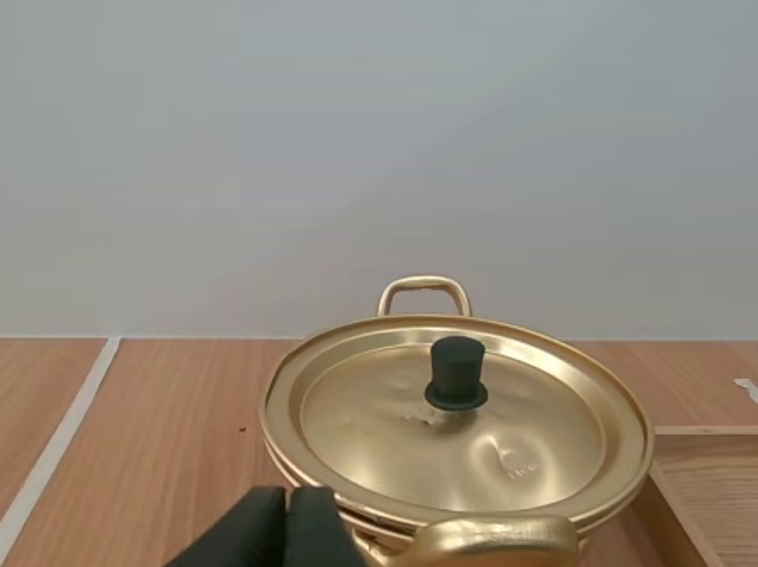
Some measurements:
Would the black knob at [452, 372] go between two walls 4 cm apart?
yes

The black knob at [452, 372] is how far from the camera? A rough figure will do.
28 cm

